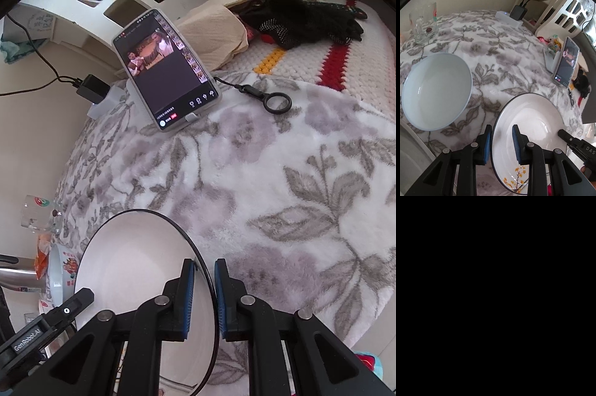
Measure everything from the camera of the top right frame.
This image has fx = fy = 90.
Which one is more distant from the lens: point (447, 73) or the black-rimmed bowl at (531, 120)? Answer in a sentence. Ranking point (447, 73) and the black-rimmed bowl at (531, 120) by depth, the farther comes out as the black-rimmed bowl at (531, 120).
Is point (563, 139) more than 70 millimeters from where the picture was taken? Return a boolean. true
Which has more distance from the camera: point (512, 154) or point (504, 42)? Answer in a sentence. Seen from the camera, of point (504, 42) and point (512, 154) the further one is point (504, 42).
